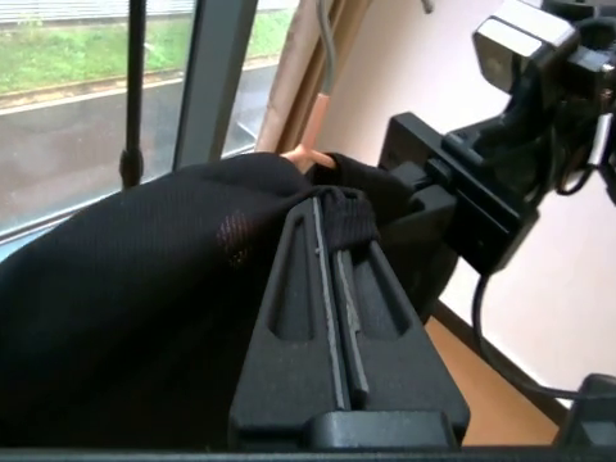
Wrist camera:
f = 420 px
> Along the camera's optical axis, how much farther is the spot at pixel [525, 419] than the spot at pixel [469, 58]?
20 cm
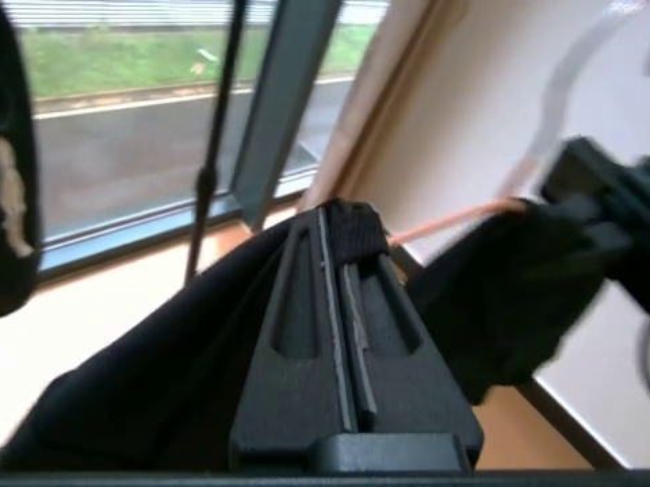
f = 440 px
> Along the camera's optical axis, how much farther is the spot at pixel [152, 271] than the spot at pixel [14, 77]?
101 cm
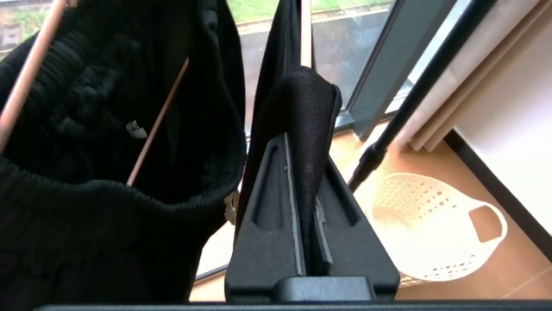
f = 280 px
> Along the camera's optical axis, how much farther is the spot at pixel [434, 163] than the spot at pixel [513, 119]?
26 cm
